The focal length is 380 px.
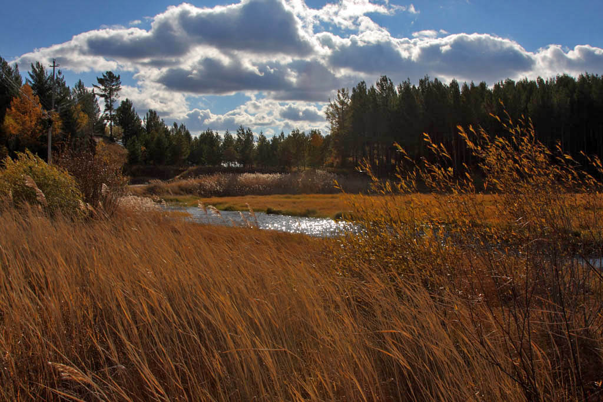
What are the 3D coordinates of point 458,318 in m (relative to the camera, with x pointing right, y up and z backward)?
(1.12, -0.84, -2.73)

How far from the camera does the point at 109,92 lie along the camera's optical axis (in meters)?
72.1

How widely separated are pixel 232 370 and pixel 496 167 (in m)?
3.67

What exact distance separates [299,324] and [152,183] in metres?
34.6

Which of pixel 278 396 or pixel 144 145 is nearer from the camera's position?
pixel 278 396

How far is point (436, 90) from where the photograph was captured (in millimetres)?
42719

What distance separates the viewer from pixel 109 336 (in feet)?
8.93

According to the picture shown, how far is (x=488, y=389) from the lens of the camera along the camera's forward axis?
2098 millimetres

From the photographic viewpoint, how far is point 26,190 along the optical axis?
29.2 feet

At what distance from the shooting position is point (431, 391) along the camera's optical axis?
2.33 m

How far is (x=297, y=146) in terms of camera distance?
52.2m

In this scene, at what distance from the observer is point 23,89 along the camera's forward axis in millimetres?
40688

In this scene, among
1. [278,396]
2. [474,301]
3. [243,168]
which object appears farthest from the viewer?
[243,168]

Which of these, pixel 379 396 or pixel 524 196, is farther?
pixel 524 196

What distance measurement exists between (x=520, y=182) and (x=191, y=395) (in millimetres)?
4033

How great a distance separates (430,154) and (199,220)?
31.5m

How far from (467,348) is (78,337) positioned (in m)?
2.73

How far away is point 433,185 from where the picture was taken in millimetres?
4379

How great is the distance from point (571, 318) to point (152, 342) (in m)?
3.05

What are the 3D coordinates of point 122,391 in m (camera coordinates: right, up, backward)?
(-1.02, -1.09, -2.20)

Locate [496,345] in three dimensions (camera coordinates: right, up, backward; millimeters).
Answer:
(1247, -928, -2461)

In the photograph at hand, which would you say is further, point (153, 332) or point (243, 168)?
point (243, 168)

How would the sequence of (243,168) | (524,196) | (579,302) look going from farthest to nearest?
(243,168) > (524,196) > (579,302)
